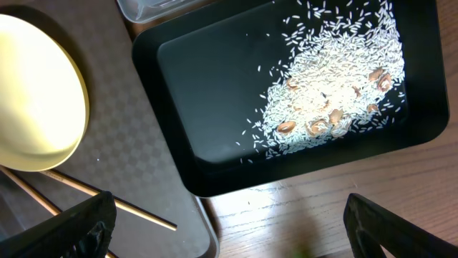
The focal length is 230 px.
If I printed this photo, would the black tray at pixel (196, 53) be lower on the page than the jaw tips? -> no
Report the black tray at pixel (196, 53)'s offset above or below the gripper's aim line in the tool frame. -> up 3.9 cm
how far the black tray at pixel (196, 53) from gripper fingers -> 20.5 cm
